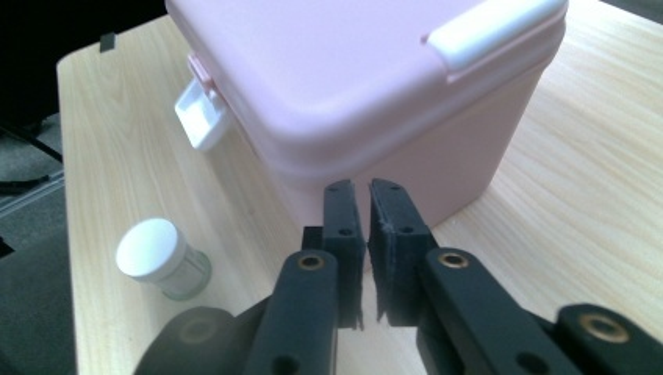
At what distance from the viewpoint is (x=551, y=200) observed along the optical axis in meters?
0.253

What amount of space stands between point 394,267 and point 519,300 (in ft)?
0.606

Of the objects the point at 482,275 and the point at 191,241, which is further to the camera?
the point at 191,241

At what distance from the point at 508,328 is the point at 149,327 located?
257 mm

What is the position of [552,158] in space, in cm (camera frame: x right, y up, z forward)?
(17.9, 2.3, 27.3)

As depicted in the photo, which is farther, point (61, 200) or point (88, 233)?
point (61, 200)

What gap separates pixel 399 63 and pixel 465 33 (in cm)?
2.8

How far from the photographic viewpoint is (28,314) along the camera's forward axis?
34.0 centimetres

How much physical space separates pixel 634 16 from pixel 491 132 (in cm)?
32.6

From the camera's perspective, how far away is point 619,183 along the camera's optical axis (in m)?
0.252

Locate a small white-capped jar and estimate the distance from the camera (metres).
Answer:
(160, 258), 0.209 metres

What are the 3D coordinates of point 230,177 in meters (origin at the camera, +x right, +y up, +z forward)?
(-0.091, 0.009, 0.310)

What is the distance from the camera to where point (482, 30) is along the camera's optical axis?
13.1cm

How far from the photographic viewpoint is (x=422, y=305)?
0.078 meters

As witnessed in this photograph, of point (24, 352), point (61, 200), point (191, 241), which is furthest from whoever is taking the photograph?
point (61, 200)

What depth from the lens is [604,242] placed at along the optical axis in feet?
0.755

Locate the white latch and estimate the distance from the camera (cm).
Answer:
[197, 114], 19.9 cm

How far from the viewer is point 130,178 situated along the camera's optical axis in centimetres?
32.6

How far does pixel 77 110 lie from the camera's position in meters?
0.404
